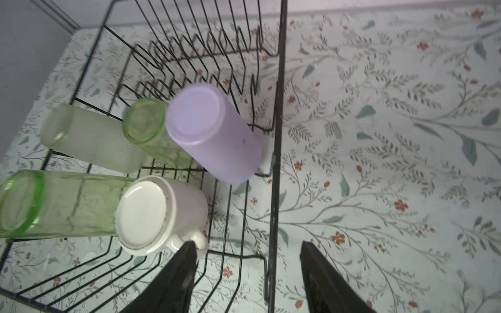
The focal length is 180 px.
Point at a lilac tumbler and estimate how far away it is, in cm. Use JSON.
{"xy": [207, 127], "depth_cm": 15.1}
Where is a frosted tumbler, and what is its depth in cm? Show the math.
Position in the image: (81, 133)
Endpoints: (87, 162), (103, 115)
Size in pixels = sqrt((103 - 87)^2 + (162 - 115)^2) = 50 px
True size: about 6.9 cm
Depth = focal length * true size / size in pixels = 180 * 6.9 / 50 = 24.8 cm
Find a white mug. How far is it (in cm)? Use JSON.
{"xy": [160, 218], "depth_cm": 18.9}
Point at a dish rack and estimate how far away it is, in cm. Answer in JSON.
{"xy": [195, 48], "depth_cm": 41.0}
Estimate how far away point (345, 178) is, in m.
0.257
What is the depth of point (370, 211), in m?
0.237
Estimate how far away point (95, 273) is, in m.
0.305
